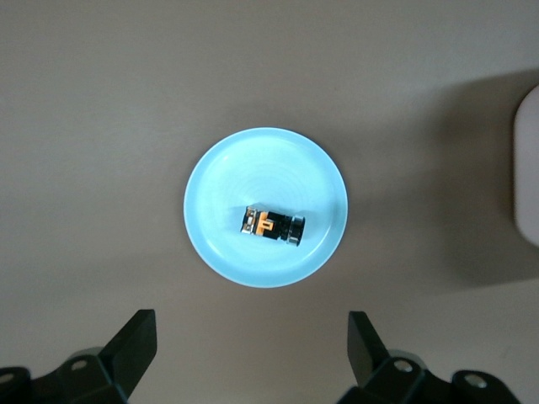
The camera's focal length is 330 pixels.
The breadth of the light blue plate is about 18.7 centimeters.
